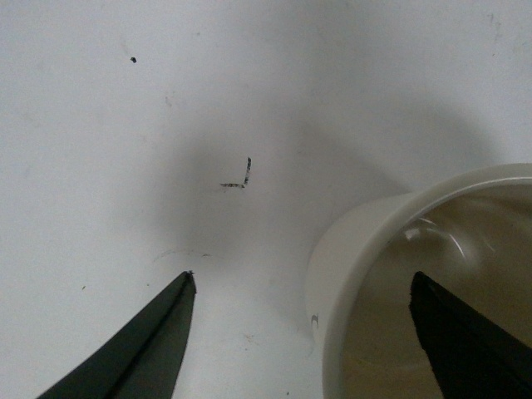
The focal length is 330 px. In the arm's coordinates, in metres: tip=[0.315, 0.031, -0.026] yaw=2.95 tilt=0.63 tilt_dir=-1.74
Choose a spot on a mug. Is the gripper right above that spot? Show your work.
Mug: at (357, 275)
Going straight down, the gripper lands at: (284, 261)
Error right in the picture ~ 0.015 m
Error up in the picture ~ 0.002 m
Picture right, in the arm's axes = (cos(yaw), sin(yaw)) = (cos(2.95), sin(2.95)) = (-0.982, 0.190)
Picture up, in the arm's axes = (-sin(yaw), cos(yaw)) = (-0.190, -0.982)
Move = error right * picture right + error up * picture up = 0.015 * (-0.982, 0.190) + 0.002 * (-0.190, -0.982) = (-0.015, 0.001) m
New position = tip + move = (0.315, 0.031) + (-0.015, 0.001) = (0.300, 0.032) m
Distance to move = sqrt((-0.015)**2 + 0.001**2) = 0.015 m
Lined up (within 0.02 m)? 0.015 < 0.02, so yes
